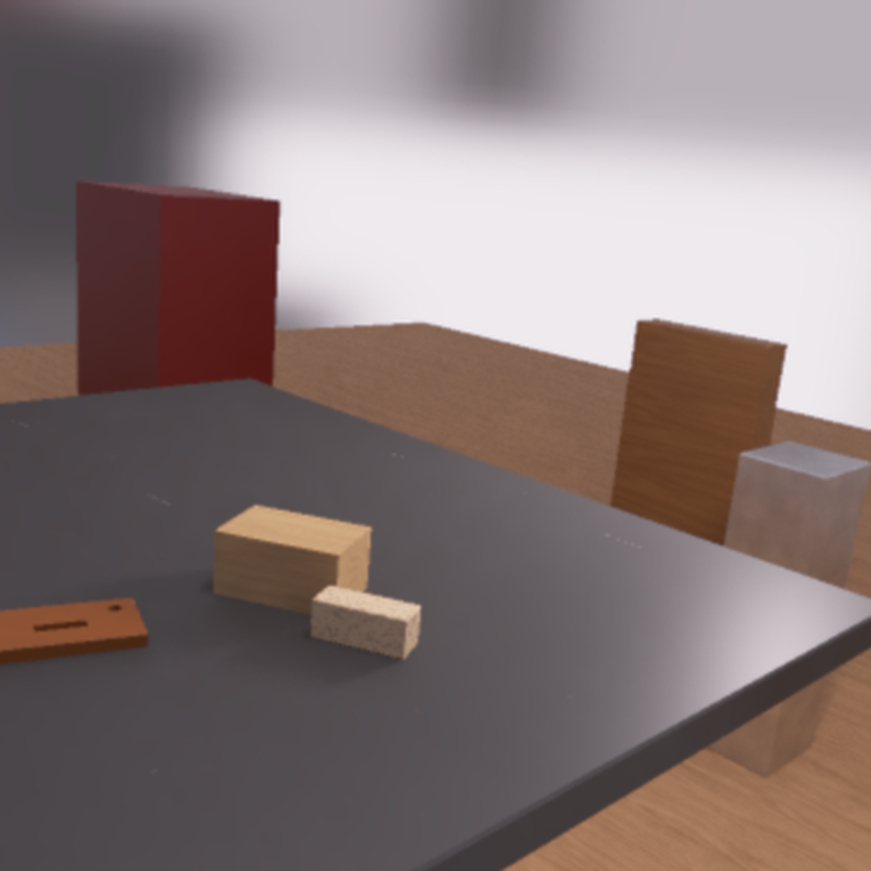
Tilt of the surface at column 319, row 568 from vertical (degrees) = 0
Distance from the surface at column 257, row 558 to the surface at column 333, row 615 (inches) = 3.0
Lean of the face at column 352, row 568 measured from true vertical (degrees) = 0
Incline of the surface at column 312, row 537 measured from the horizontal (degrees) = 1
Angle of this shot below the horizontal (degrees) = 15
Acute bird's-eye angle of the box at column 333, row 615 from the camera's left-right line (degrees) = 19
